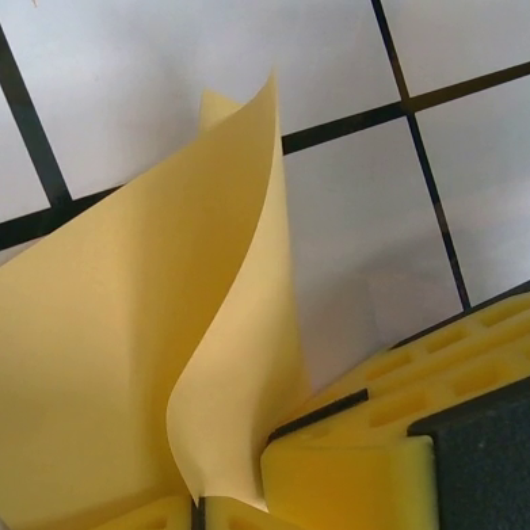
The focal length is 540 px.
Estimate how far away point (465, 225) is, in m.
0.150
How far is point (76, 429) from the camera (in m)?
0.086
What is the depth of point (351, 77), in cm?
12.7
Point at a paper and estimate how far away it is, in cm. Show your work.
Location: (133, 342)
Edges: (73, 222), (257, 463)
Apparent size = sqrt((257 - 73)**2 + (463 - 222)**2) = 303 px
True size ~ 5.6 cm
Distance = focal length * true size / apparent size = 540 * 5.6 / 303 = 10.0 cm
